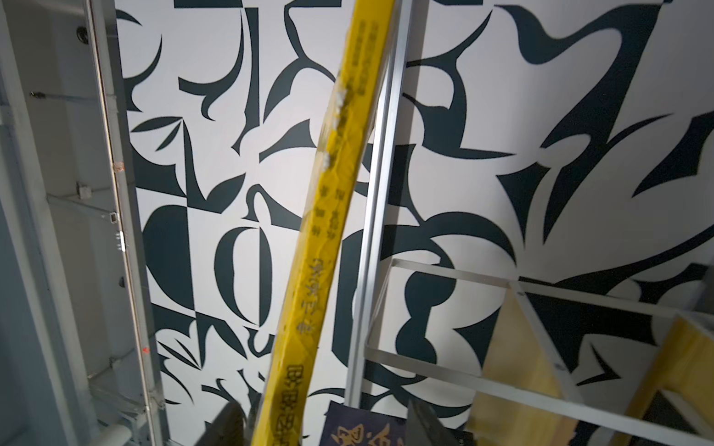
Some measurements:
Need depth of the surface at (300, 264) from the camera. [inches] 3.7 in
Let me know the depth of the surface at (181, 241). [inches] 25.1 in
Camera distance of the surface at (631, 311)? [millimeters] 473 mm
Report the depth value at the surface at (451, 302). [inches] 21.4 in
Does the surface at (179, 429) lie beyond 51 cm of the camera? yep
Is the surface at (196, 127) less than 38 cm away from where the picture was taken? nope
